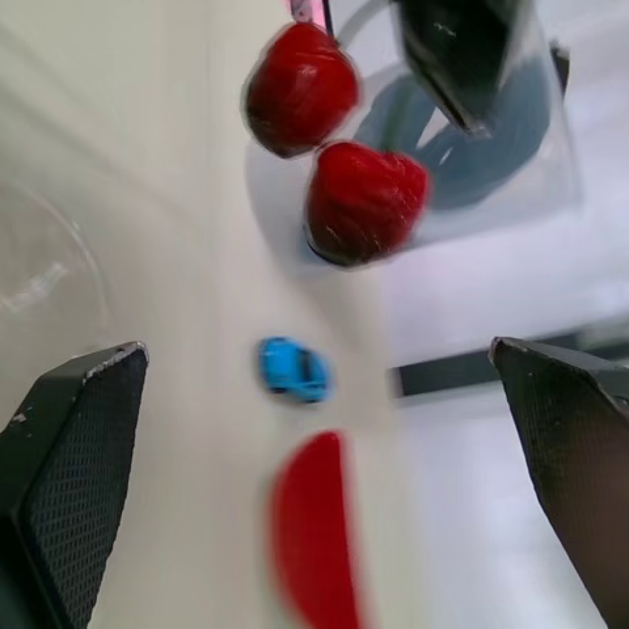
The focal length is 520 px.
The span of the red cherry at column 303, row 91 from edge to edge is 1.2 inches.
